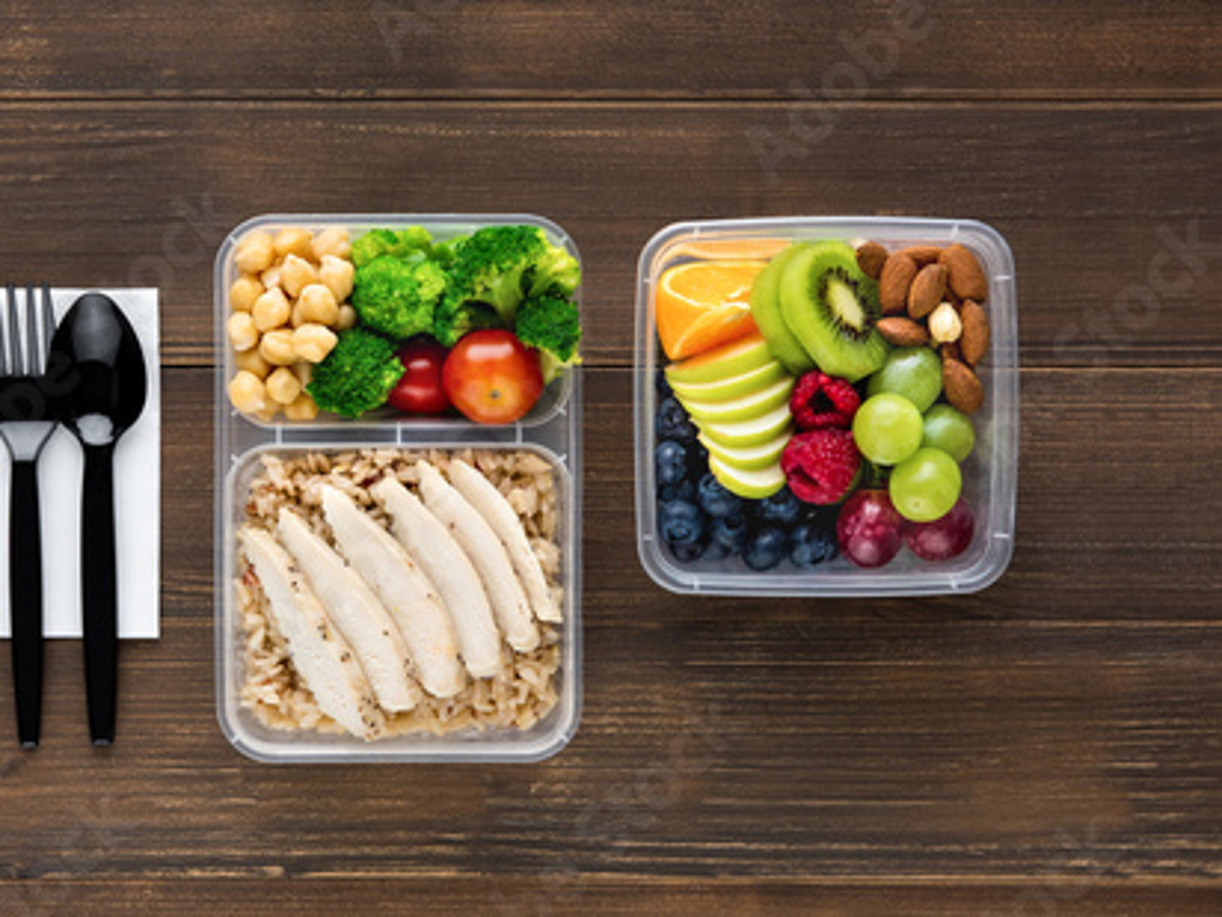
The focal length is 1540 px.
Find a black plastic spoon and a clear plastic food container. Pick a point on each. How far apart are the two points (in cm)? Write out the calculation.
Black plastic spoon: at (96, 425), depth ≈ 57.9 cm
Clear plastic food container: at (392, 434), depth ≈ 58.1 cm
Offset across the image ≈ 11.2 cm
Depth offset = 58.1 - 57.9 = 0.2 cm
Total distance = √(offset across the image² + depth offset²) = √(11.2² + 0.2²) = 11.2 cm
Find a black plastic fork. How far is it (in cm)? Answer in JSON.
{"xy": [22, 440], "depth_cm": 58.2}
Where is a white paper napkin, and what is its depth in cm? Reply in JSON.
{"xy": [69, 497], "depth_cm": 58.8}
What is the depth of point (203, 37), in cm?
59.1
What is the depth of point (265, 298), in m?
0.557
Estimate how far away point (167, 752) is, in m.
0.595
